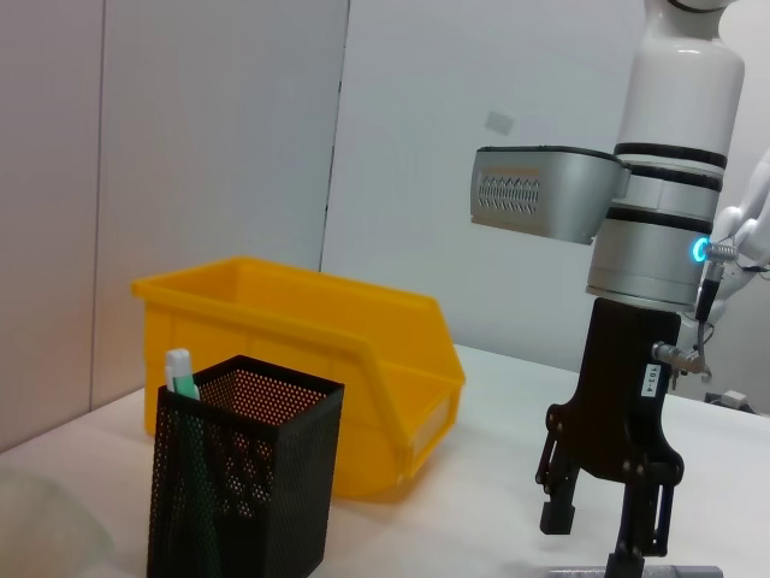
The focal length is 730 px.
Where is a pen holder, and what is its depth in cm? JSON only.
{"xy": [242, 483], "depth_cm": 35.7}
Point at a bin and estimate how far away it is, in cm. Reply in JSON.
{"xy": [302, 349], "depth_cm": 47.4}
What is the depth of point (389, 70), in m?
0.874
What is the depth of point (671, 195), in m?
0.366
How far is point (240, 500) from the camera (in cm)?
35.9
